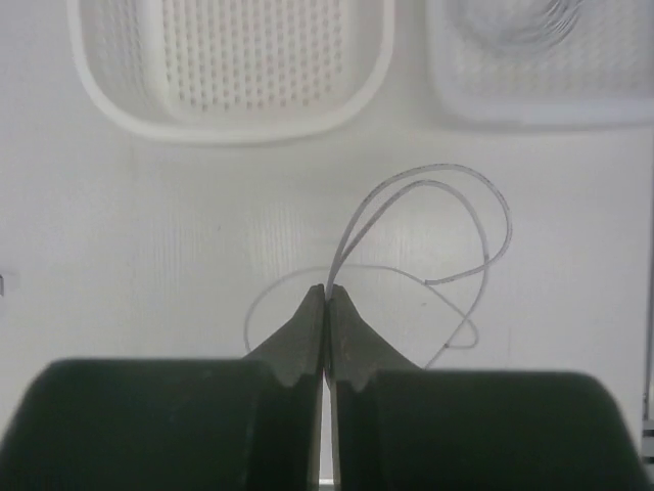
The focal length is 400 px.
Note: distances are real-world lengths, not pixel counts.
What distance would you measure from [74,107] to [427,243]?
0.368 metres

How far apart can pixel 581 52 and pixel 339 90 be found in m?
0.230

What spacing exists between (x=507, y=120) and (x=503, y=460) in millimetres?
408

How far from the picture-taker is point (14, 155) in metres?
0.387

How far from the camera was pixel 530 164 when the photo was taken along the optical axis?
1.252ft

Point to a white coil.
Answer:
(489,260)

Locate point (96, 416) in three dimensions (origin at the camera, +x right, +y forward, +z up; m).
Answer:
(-0.018, 0.031, -0.013)

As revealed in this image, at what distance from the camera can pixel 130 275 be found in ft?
1.290

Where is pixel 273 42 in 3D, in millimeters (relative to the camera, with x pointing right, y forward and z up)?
(-52, 374, 196)

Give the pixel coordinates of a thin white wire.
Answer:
[345,246]

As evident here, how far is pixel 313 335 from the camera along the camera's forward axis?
9.8cm

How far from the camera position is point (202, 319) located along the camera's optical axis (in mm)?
395

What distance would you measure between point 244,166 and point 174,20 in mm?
151

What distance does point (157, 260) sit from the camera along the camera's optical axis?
1.286ft

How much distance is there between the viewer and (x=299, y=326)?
0.329 feet

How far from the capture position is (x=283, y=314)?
39.4 cm

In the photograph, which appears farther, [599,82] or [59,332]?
[59,332]
